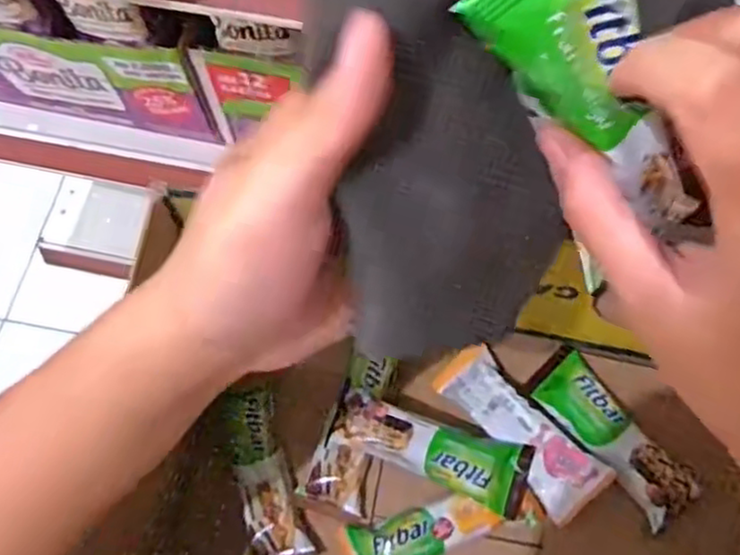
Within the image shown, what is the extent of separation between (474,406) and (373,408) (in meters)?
0.076

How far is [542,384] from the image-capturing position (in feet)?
1.601

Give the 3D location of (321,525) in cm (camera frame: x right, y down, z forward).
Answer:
(-3.4, 17.2, 48.5)

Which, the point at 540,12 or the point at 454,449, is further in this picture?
the point at 454,449

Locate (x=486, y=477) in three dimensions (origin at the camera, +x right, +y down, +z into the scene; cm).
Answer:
(7.6, 13.1, 45.6)

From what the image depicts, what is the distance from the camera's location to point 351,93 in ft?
0.551

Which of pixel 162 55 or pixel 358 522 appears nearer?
pixel 162 55

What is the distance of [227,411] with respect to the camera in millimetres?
497

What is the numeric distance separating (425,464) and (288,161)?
32.8 centimetres

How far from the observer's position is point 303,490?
1.598 feet

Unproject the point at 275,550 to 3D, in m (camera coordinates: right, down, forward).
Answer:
(-0.063, 0.182, 0.466)

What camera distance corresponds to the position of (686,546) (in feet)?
1.467

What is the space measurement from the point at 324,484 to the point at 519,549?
0.451 feet

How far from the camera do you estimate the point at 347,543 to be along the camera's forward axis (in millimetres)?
481

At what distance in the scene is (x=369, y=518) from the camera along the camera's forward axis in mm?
484

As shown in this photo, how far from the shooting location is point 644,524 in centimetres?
46.0

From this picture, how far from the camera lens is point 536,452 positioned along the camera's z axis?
18.32 inches

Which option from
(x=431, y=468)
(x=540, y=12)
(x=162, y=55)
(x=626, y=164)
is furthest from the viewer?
(x=431, y=468)

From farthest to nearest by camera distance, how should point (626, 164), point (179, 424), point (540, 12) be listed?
point (179, 424) → point (626, 164) → point (540, 12)

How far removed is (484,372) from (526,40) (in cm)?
36.1

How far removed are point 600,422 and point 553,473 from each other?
1.81 inches

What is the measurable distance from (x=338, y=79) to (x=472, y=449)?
0.345m

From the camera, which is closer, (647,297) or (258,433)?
(647,297)
